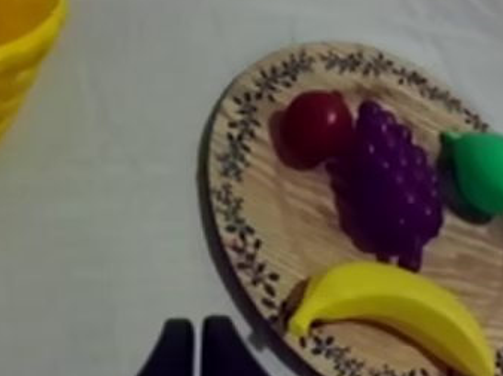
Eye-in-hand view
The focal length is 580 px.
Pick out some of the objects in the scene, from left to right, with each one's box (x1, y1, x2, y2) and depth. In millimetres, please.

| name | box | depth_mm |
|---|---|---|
| red toy apple | [280, 91, 354, 168] | 392 |
| purple toy grapes | [335, 101, 443, 272] | 368 |

